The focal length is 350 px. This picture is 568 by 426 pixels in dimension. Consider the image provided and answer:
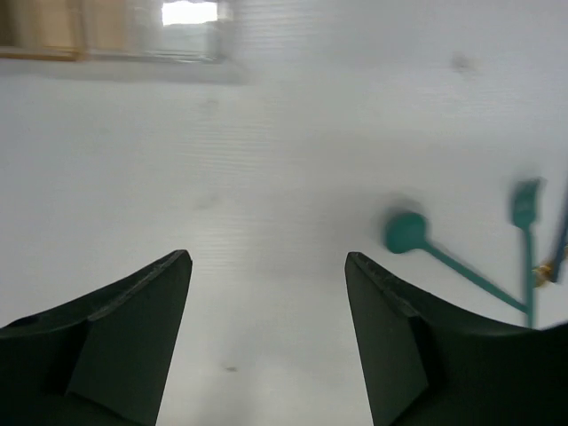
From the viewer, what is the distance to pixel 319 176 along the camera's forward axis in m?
0.291

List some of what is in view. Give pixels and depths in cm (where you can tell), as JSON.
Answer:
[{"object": "teal spoon", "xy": [406, 232], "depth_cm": 29.6}, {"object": "clear bin", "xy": [186, 22]}, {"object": "amber bin", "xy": [53, 27], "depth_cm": 25.7}]

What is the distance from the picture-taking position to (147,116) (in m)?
0.279

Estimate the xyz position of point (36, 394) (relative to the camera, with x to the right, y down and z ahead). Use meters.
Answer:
(-0.043, 0.031, 0.060)

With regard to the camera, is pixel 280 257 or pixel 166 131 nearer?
pixel 166 131

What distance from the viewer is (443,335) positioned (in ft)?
0.202

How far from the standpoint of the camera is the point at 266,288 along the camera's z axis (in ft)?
1.090

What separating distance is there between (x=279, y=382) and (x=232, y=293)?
121 mm

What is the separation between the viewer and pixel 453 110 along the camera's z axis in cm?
26.7

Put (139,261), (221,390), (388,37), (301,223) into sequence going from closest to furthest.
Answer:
(388,37), (301,223), (139,261), (221,390)

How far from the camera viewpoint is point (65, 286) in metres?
0.342

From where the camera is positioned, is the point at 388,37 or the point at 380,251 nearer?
the point at 388,37

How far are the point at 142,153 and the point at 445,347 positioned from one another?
282 mm

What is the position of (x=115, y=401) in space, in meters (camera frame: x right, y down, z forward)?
(-0.041, 0.045, 0.085)

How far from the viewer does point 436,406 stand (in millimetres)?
69

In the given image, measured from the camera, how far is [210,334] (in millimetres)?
354

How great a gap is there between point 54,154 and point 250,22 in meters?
0.198

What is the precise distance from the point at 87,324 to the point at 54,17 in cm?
28.1
